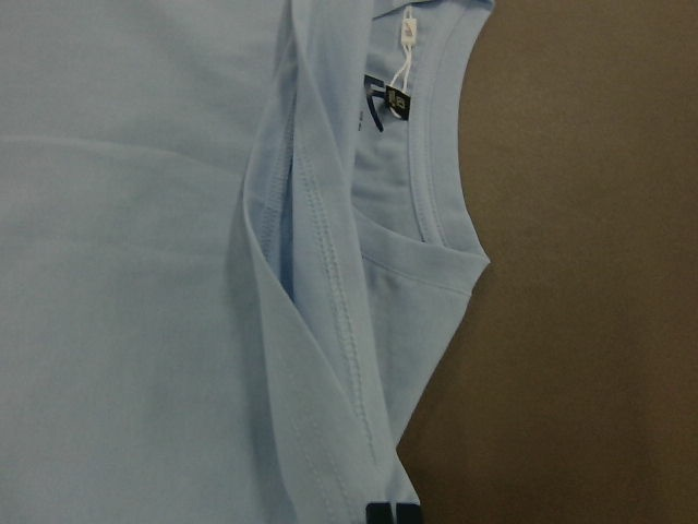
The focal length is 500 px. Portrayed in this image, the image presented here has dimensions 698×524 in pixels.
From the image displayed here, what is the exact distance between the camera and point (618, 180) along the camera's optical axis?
0.240m

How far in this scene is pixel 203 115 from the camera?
9.90 inches

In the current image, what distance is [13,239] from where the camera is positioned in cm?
22.3

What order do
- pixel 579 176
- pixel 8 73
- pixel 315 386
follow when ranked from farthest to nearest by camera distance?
pixel 8 73, pixel 579 176, pixel 315 386

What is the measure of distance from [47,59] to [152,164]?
0.094 metres

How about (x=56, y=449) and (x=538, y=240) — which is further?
(x=538, y=240)

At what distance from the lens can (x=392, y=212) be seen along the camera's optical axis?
23.0 cm

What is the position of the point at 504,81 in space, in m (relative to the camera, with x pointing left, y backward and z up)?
(-0.081, -0.264, 0.094)

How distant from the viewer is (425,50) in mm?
270

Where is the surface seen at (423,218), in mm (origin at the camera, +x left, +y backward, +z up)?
(-33, -229, 19)

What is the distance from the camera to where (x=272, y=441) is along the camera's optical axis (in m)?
0.189

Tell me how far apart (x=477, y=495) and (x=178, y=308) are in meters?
0.138

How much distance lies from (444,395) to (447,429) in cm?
1.3

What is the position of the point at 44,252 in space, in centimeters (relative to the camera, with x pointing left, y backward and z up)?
(13.4, -22.0, 0.3)

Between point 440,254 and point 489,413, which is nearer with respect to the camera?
point 489,413

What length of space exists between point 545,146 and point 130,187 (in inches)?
7.87

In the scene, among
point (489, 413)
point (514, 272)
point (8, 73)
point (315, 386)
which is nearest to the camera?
point (315, 386)

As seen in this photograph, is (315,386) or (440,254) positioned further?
(440,254)

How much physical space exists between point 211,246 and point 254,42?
0.122m

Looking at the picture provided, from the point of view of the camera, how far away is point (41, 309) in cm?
21.0

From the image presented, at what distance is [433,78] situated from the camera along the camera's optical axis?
26.3 centimetres

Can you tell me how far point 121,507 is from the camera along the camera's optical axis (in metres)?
0.180

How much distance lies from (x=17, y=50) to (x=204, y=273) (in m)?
0.173
